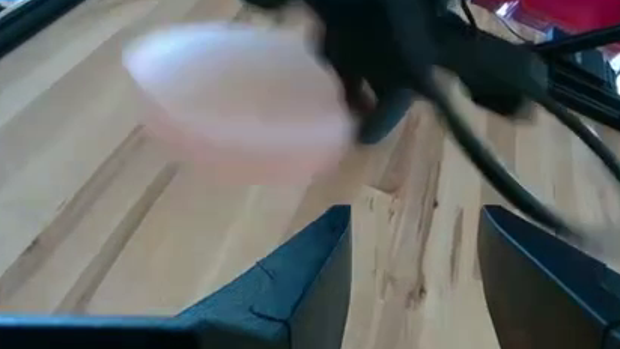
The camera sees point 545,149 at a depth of 62.0 centimeters.
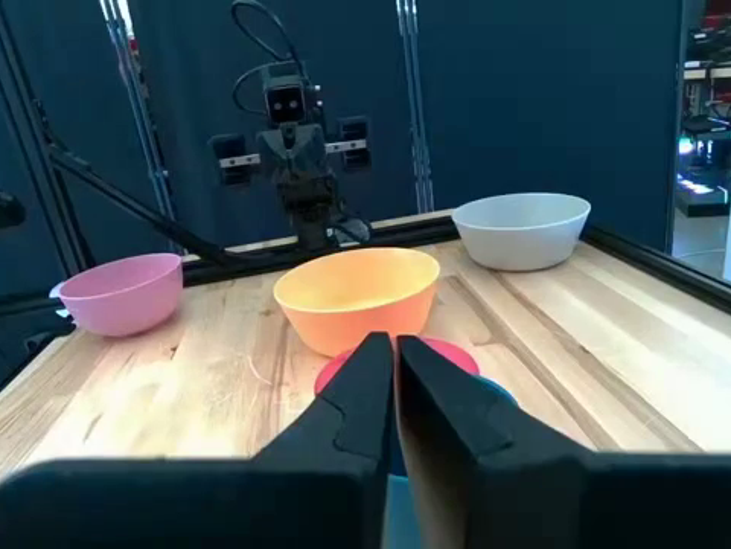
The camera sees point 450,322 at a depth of 52.3 centimeters.
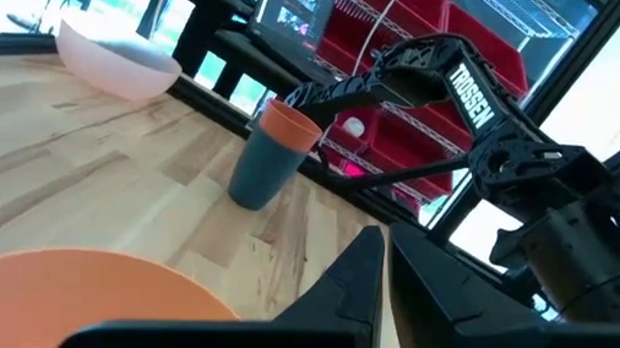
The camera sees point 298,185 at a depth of 71.2 centimeters.
